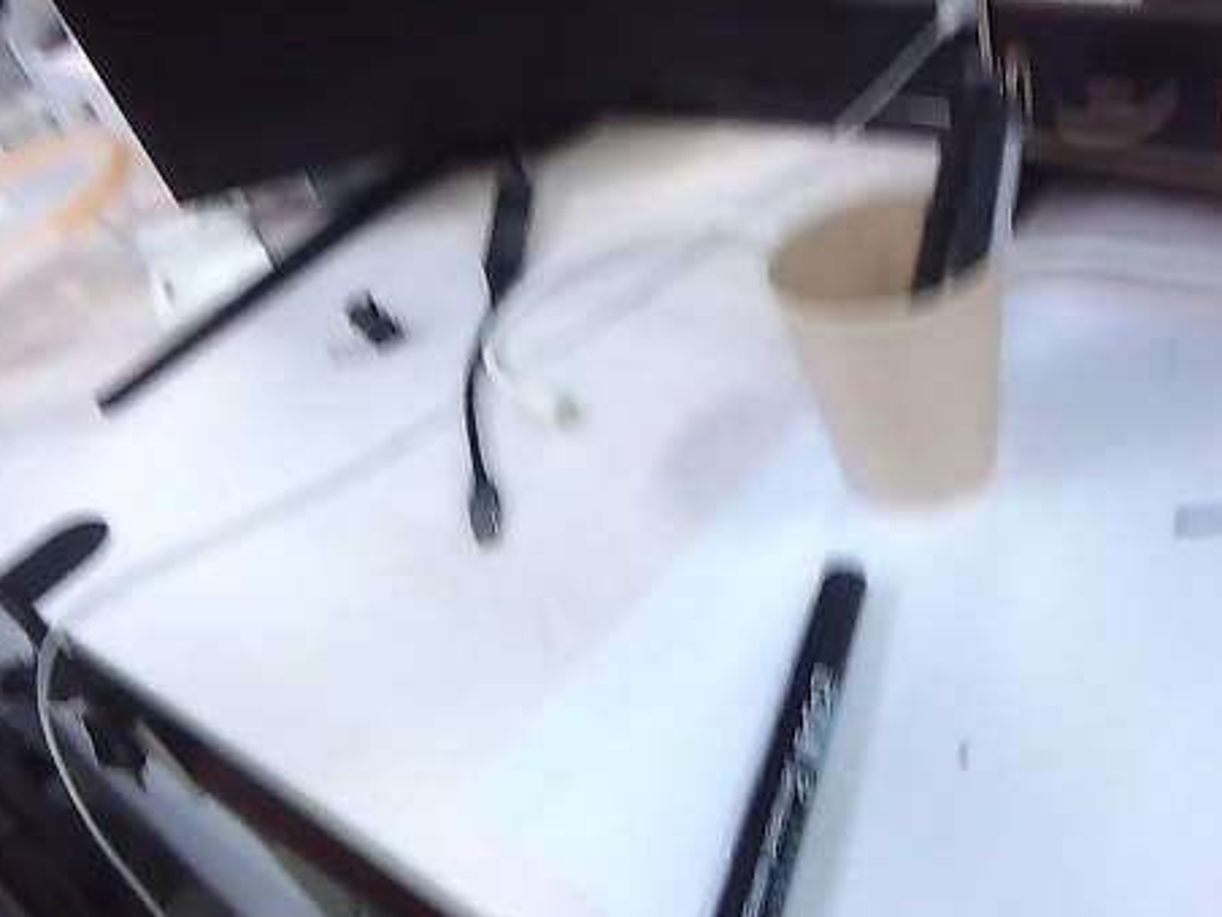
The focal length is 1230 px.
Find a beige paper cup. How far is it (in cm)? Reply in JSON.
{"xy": [901, 366], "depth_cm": 36.8}
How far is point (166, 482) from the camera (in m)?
0.57
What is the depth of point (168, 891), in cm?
134.3
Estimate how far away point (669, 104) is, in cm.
70.6
